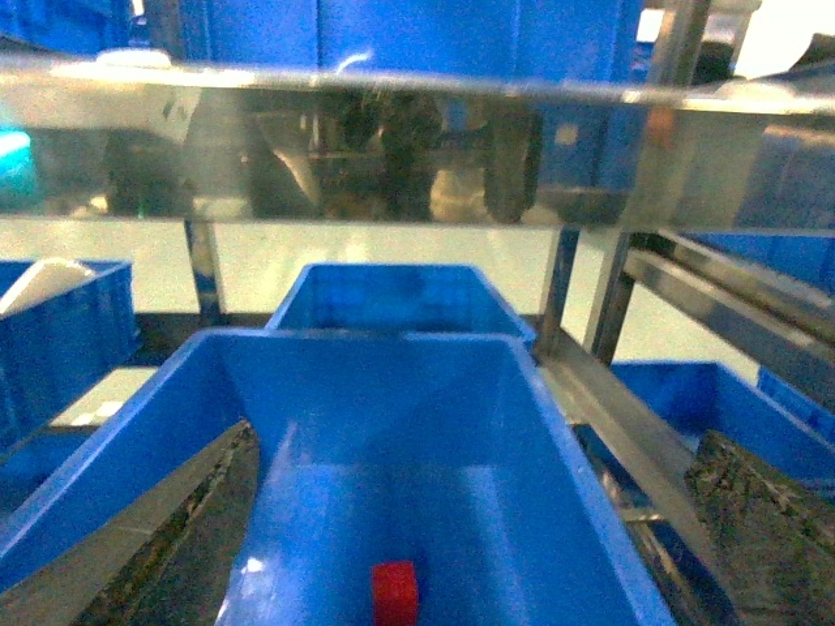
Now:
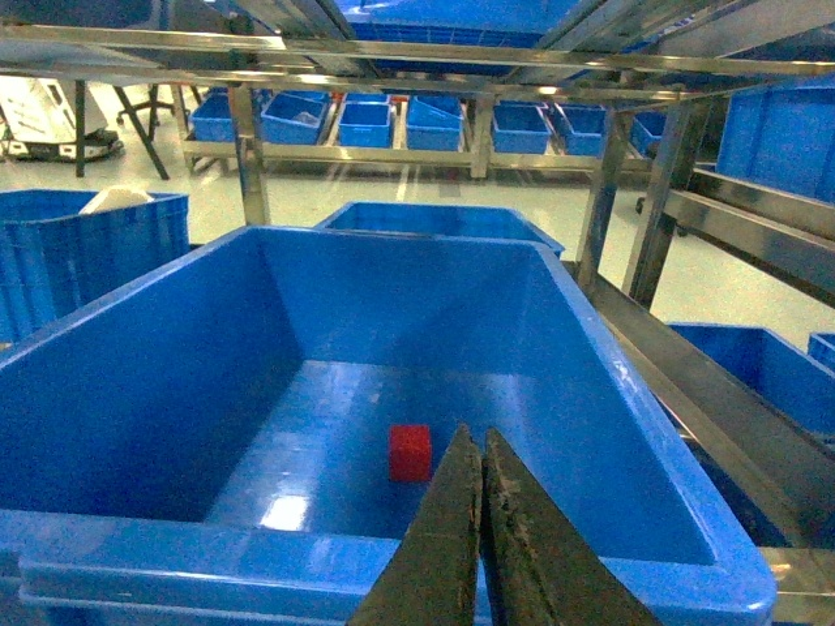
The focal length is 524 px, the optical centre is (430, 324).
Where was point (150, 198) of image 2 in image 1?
[88, 271]
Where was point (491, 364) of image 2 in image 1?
[466, 455]
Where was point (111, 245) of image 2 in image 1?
[47, 338]
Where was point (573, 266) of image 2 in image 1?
[536, 320]
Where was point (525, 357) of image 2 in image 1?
[502, 458]
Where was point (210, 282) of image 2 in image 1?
[165, 416]
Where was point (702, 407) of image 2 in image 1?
[676, 487]
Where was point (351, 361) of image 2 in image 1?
[320, 463]
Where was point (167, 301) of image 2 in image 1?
[118, 463]
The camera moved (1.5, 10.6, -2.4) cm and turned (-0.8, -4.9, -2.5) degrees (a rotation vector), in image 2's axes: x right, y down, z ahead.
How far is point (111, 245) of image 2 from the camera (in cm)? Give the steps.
Match in image 1: (47, 338)
Lens distortion: small
Corrected for the turn = (47, 338) rotated by (0.8, 4.9, 2.5) degrees = (112, 315)
Parallax in y = 315 - 245 = 70 px
Pixels from centre = 315 - 324 = -9 px
Depth = (focal length · move down - pixels from centre · move ahead) / parallax = (524 · 10.6 - (-9) · (-2.4)) / 70 = (5554.4 - 21.6) / 70 = 5532.8 / 70 = 79.0 cm
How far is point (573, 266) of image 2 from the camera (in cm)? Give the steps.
Match in image 1: (536, 320)
Lens distortion: small
Corrected for the turn = (536, 320) rotated by (0.8, 4.9, 2.5) degrees = (584, 318)
Parallax in y = 318 - 266 = 52 px
Pixels from centre = 318 - 324 = -6 px
Depth = (focal length · move down - pixels from centre · move ahead) / parallax = (524 · 10.6 - (-6) · (-2.4)) / 52 = (5554.4 - 14.4) / 52 = 5540 / 52 = 106.5 cm
